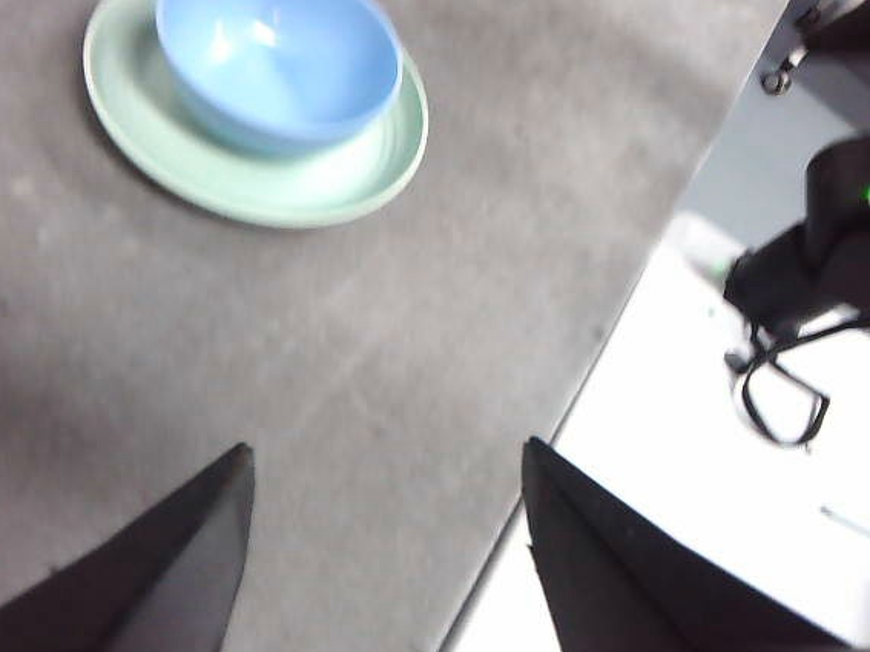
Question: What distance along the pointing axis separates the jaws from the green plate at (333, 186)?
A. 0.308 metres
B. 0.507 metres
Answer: A

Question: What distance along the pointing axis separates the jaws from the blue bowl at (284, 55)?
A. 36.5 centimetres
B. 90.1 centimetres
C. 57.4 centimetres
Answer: A

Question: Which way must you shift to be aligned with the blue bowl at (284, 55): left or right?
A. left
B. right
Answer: A

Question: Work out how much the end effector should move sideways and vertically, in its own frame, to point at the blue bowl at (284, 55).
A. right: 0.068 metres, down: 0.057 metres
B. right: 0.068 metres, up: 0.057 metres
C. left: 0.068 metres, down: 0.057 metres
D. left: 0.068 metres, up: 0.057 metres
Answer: D

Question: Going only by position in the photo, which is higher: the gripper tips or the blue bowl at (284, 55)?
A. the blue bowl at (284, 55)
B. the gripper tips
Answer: A

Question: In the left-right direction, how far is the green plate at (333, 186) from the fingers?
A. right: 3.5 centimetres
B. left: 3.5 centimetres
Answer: B

